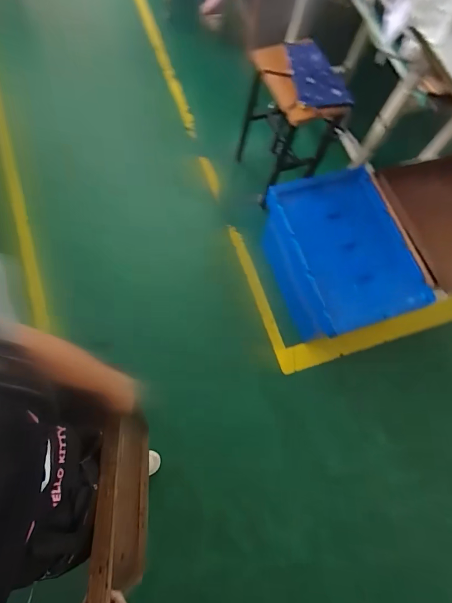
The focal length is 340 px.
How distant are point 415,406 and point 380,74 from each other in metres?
1.504

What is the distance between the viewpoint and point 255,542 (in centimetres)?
115.5

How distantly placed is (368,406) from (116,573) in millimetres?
1048

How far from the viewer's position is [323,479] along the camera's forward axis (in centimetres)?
125.0

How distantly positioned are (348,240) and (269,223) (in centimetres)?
28.6

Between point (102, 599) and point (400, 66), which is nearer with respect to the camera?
point (102, 599)

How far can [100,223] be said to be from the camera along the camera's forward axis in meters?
2.389

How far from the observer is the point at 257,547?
3.751 ft

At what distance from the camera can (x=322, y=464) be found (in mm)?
1276

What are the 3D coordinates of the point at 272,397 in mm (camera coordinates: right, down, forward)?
(189, 410, 1403)

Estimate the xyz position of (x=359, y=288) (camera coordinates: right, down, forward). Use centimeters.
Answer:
(45.5, -3.5, 121.9)

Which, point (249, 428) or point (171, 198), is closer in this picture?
point (249, 428)

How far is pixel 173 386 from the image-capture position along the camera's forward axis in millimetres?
1425

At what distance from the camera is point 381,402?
1329 mm

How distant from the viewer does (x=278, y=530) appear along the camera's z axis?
1.169m

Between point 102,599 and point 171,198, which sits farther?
point 171,198

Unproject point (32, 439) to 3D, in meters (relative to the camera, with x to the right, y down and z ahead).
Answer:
(-0.220, 0.159, 0.358)

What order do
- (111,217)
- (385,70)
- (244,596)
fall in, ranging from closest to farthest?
1. (244,596)
2. (385,70)
3. (111,217)

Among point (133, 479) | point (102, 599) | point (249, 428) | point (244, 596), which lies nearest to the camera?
point (102, 599)

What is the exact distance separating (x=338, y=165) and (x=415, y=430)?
40.30 inches

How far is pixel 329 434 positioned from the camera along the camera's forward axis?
1.314 meters

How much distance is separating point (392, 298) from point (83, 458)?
3.503 feet

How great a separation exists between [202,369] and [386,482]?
80.3cm
